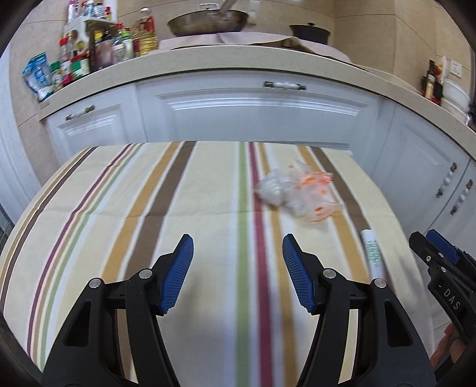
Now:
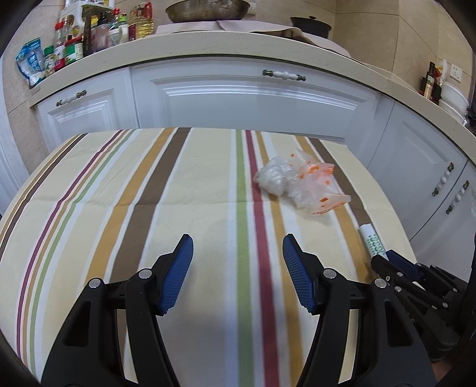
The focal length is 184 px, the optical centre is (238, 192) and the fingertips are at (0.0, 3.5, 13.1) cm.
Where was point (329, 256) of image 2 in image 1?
[326, 262]
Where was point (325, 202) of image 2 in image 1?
[321, 211]
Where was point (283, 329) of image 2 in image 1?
[280, 334]
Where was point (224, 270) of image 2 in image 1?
[225, 277]
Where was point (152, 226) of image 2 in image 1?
[160, 236]
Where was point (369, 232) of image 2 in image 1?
[368, 237]
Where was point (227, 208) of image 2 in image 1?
[229, 219]
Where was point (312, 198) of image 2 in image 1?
[309, 207]
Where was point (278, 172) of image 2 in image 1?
[276, 183]
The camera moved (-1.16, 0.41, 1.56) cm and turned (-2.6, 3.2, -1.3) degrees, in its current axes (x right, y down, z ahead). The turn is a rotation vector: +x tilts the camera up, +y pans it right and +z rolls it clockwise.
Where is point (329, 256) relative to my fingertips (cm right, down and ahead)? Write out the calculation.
Match in image 1: (326, 262)
Lens distortion: noticeable, but triangulation still works here
Corrected for the turn = (326, 262) rotated by (2.6, -3.2, 1.3) degrees = (311, 253)
Disparity in x = 311 − 329 = -18 px
Pixels from centre = 311 − 238 = 73 px
Depth = (focal length × move right − pixels from centre × move ahead) / disparity = (184 × (-1.16) − 73 × 1.56) / (-18) = (-213.44 − 113.88) / (-18) = -327.32 / (-18) = 18.2 cm
Right of the camera ≈ 10.3 cm
Down from the camera ≈ 7.3 cm
Offset = (right, down, depth) − fingertips = (10.3, 7.3, 18.2) − (0.0, 3.5, 13.1) = (10.3, 3.8, 5.1) cm
Would closing now pinch that exact spot? no
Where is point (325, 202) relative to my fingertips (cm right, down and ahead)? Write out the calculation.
Match in image 1: (321, 211)
Lens distortion: small
Corrected for the turn = (321, 211) rotated by (2.6, -3.2, 1.3) degrees = (308, 204)
Disparity in x = 308 − 325 = -17 px
Pixels from centre = 308 − 238 = 70 px
Depth = (focal length × move right − pixels from centre × move ahead) / disparity = (184 × (-1.16) − 70 × 1.56) / (-17) = (-213.44 − 109.2) / (-17) = -322.64 / (-17) = 19.0 cm
Right of the camera ≈ 9.8 cm
Down from the camera ≈ 1.1 cm
Offset = (right, down, depth) − fingertips = (9.8, 1.1, 19.0) − (0.0, 3.5, 13.1) = (9.8, -2.4, 5.9) cm
Would closing now pinch that exact spot? no
